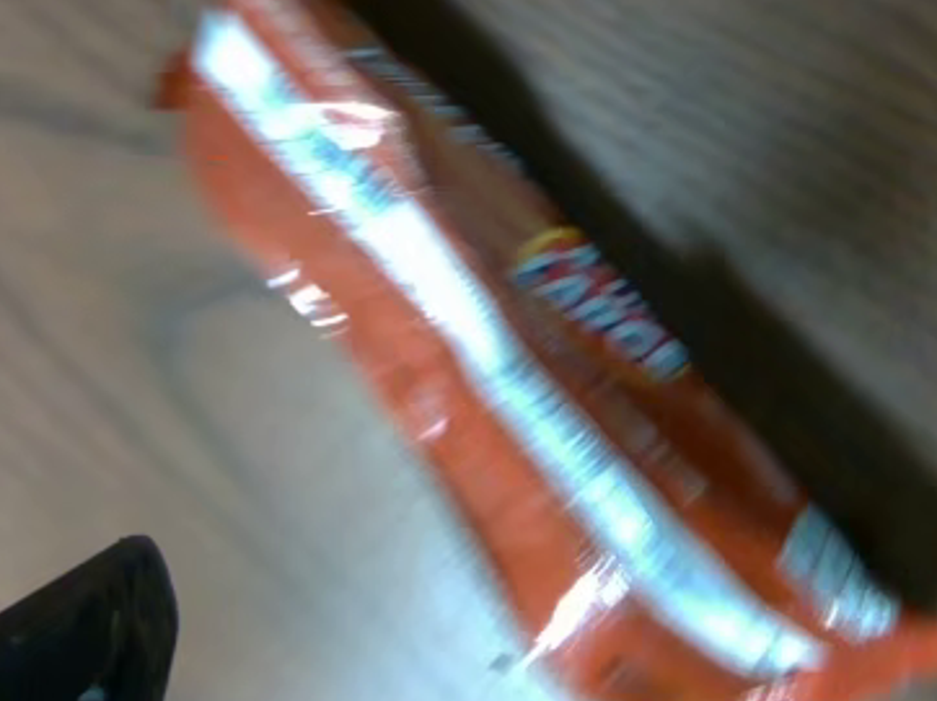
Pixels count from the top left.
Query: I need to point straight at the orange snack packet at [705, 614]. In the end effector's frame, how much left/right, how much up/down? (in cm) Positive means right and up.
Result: [+2.2, -2.1]
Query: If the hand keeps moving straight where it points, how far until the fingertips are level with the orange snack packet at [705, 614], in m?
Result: 0.018
